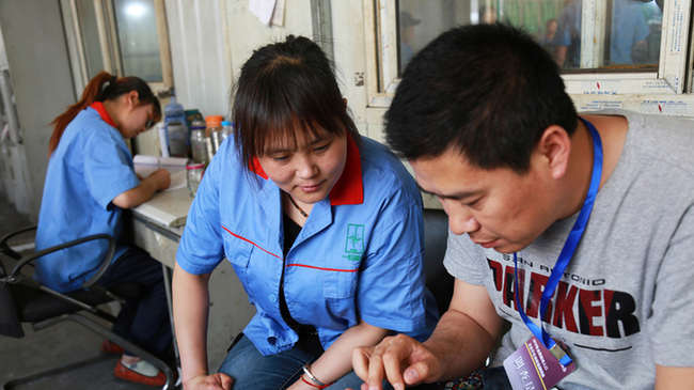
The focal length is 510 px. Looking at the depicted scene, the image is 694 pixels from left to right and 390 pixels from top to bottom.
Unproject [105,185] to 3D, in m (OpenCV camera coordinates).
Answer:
(-0.96, -0.04, 2.01)

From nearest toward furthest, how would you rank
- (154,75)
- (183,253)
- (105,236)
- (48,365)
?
(183,253) < (105,236) < (48,365) < (154,75)

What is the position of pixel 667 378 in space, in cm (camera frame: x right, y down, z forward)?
(45, 26, 71)

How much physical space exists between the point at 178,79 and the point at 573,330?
2.85 metres

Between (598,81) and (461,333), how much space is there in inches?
32.1

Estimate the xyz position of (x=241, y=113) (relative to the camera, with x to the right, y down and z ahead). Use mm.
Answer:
(-212, -163, 1024)

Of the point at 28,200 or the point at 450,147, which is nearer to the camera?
the point at 450,147

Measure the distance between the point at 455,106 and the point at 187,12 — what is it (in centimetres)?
257

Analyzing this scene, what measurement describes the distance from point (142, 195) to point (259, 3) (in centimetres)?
96

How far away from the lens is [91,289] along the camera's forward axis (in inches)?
79.6

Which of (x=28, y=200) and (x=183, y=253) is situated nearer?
(x=183, y=253)

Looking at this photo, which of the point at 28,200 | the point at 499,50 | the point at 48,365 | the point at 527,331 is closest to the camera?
the point at 499,50

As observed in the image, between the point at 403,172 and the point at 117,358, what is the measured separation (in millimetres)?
1998

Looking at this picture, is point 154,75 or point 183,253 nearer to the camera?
point 183,253

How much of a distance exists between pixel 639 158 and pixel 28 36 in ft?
14.8

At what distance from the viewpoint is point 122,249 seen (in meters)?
2.18

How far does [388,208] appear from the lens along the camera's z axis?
44.6 inches

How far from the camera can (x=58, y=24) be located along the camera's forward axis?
13.4 ft

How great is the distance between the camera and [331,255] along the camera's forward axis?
3.75ft

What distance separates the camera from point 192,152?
2762mm

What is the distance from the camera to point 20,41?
3920 millimetres

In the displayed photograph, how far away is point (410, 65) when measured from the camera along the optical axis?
69cm

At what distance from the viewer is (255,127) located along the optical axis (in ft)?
3.31
